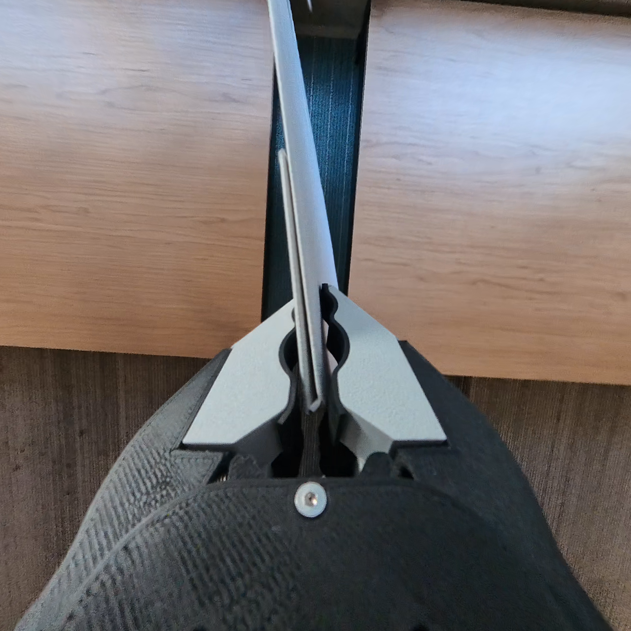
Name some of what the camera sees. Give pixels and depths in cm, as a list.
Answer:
- similar grey sheet [301,163]: 12.3 cm

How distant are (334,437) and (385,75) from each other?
55.3cm

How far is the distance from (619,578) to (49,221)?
1.467 metres

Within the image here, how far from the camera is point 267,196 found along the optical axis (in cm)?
44.7

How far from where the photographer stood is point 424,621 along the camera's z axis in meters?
0.038

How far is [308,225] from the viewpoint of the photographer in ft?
0.403

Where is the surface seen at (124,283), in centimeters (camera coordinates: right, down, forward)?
(-32.6, -5.4, 45.2)

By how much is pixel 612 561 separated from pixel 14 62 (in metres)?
1.576

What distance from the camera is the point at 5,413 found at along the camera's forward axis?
571 mm

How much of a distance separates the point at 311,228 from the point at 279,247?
37.9cm

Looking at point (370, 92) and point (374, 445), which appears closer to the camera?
point (374, 445)

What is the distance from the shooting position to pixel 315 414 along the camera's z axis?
1.928ft

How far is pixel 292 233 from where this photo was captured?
0.113 m

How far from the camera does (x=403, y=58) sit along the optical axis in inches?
16.53

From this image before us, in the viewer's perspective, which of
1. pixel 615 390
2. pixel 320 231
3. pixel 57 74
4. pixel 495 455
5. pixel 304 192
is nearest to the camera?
pixel 495 455

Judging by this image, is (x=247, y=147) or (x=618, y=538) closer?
(x=247, y=147)

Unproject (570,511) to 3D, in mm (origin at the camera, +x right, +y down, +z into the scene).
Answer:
(613, 471, 636)

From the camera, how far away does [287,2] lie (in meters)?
0.127
